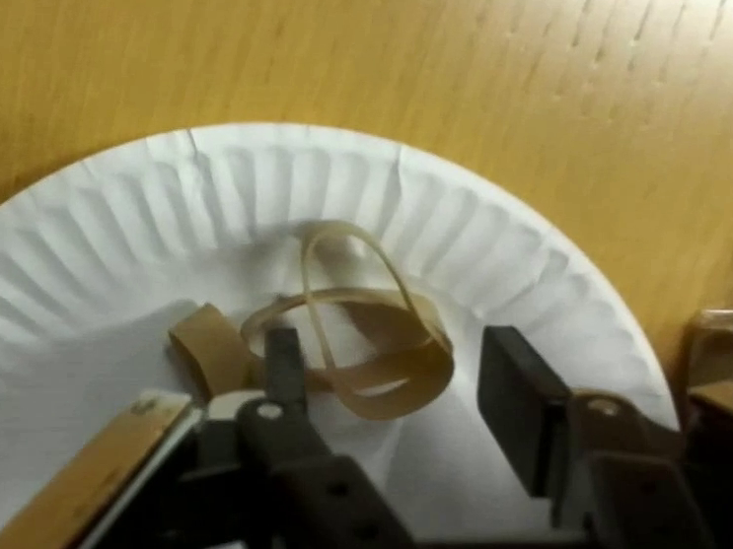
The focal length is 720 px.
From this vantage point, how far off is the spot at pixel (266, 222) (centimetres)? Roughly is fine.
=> 18 centimetres
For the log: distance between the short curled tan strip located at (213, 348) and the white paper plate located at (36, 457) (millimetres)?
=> 62 millimetres
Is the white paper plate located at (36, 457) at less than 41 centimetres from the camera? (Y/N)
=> Y
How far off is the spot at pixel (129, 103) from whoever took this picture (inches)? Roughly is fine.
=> 7 inches
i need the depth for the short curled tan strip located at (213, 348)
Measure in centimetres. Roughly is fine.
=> 18 centimetres
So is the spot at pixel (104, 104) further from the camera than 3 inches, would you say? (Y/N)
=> Y
